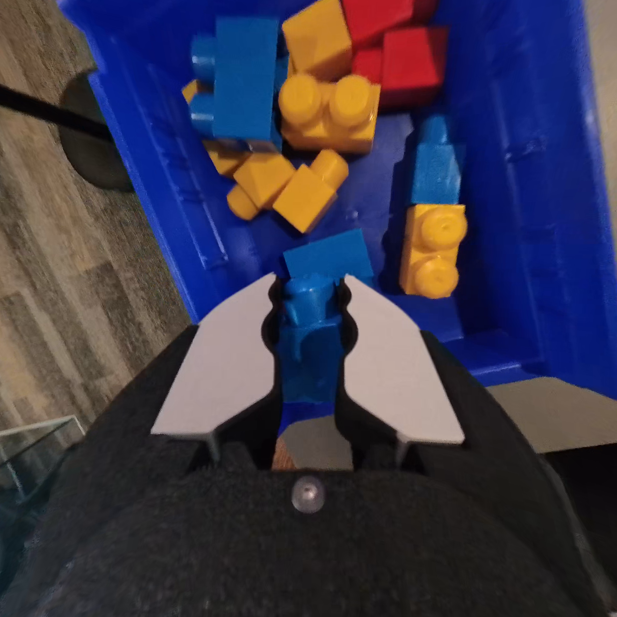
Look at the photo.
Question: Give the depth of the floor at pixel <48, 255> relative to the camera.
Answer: 122.6 cm

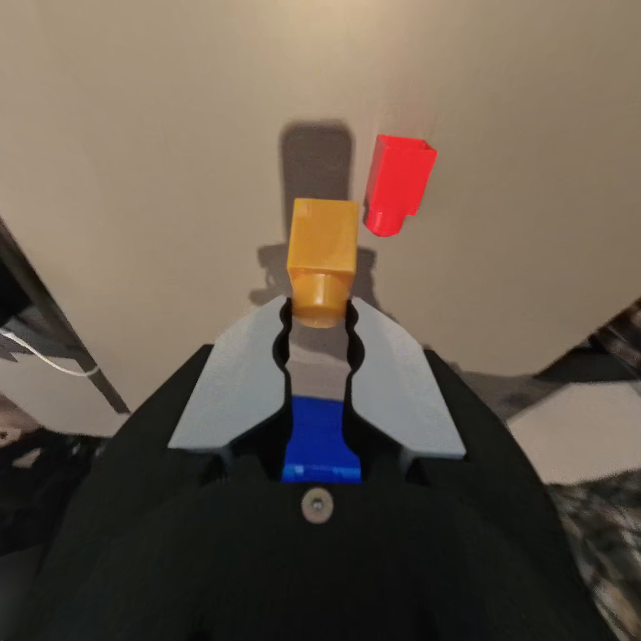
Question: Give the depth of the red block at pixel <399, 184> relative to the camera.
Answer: 16.6 cm

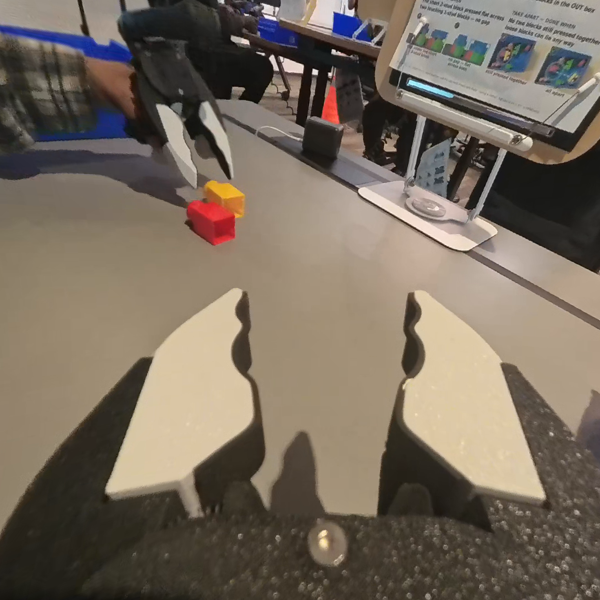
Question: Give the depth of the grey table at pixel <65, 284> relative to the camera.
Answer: 31.7 cm

